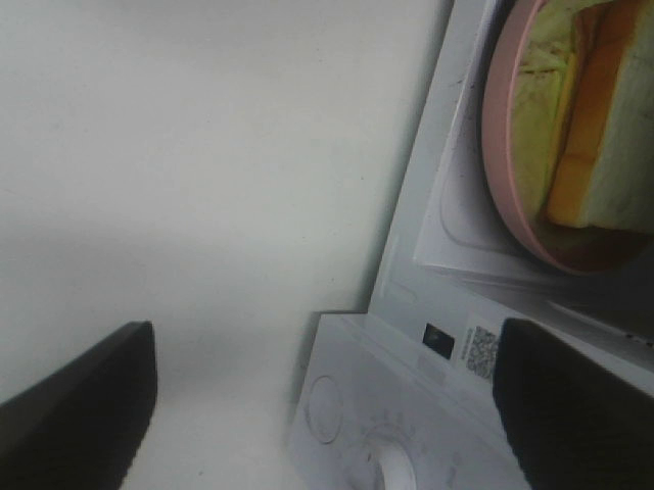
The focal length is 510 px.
- Is the gripper pointing at the plate @ column 498, row 153 tightly enough, meaning within 4 centimeters? Yes or no?
- No
- how much further does the gripper need to advance to be level with the sandwich @ column 588, row 123
[cm] Roughly is fine.
- 18 centimeters
- How far are the tips of the gripper jaws from the knob @ column 393, row 469? [cm] Roughly is fine.
- 14 centimeters
- Which way and how far, horizontally and vertically, to line the fingers up with the sandwich @ column 588, row 123? [cm] Roughly is fine.
- Right: 15 centimeters, then up: 2 centimeters
- what's the forward distance to the plate @ column 498, row 153 from the fingertips along the tool axis
[cm] Roughly is fine.
- 17 centimeters
